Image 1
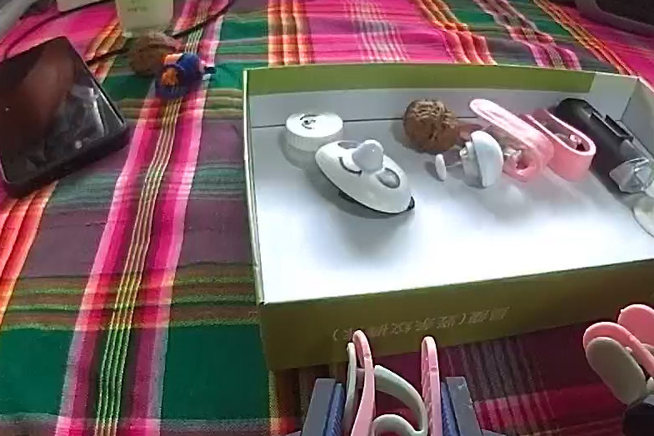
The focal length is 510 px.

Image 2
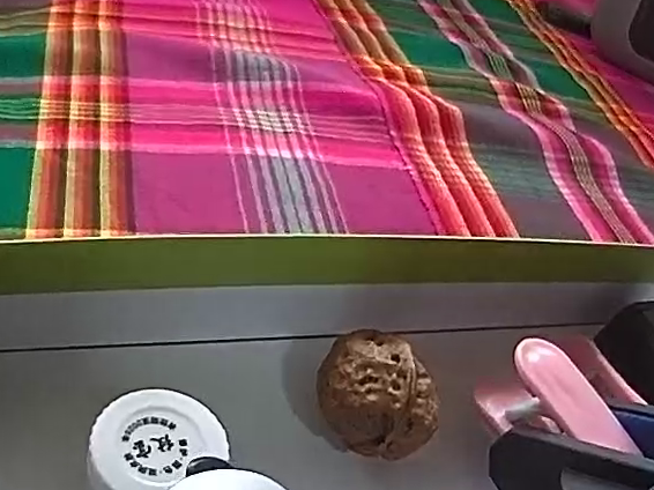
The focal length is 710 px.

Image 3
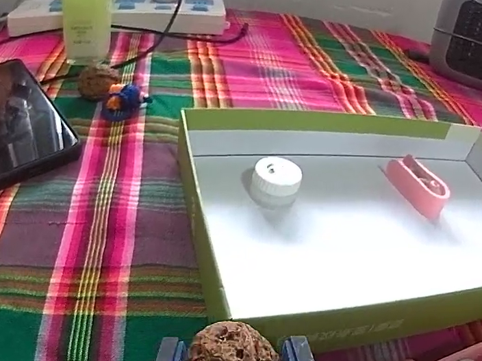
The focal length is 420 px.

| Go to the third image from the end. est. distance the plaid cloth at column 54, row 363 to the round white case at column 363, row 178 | 0.14m |
